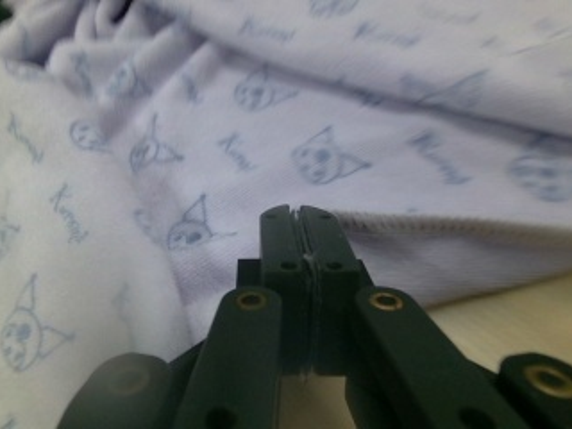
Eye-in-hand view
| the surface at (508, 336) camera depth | 0.12 m |
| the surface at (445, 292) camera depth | 0.12 m |
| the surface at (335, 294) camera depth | 0.08 m |
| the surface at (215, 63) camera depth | 0.19 m |
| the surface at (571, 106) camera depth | 0.13 m |
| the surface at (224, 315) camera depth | 0.07 m |
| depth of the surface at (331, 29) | 0.18 m |
